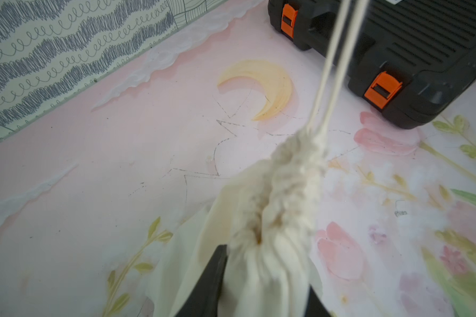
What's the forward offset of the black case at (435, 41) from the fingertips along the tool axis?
25.7 cm.
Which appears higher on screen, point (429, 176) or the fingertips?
Point (429, 176).
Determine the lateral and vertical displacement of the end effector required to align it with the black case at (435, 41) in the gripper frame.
28.4 cm right; 10.7 cm up.
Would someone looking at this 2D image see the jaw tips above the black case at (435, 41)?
No.
